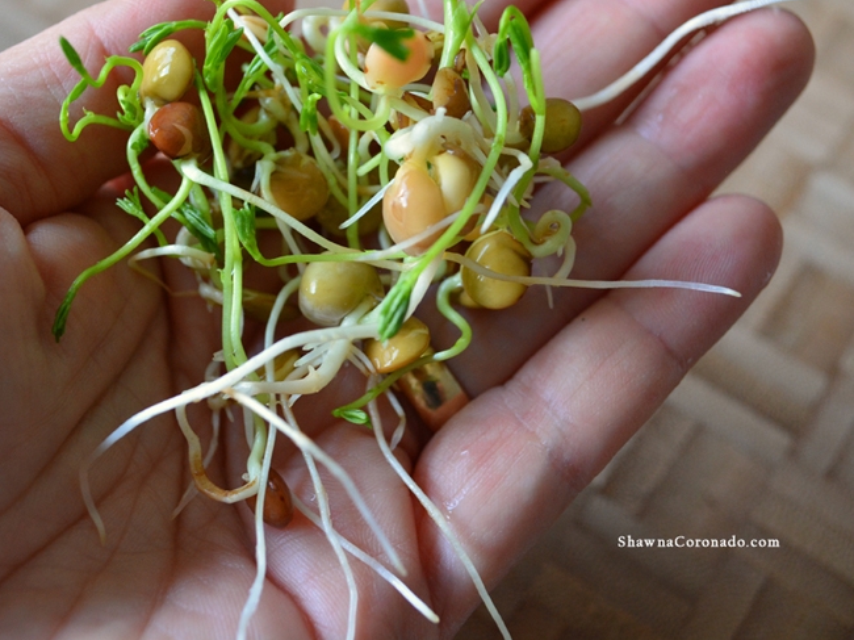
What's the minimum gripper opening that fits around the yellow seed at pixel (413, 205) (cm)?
0.8 cm
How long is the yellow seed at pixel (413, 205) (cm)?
1.1 cm
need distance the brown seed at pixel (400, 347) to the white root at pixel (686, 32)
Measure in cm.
6.1 cm
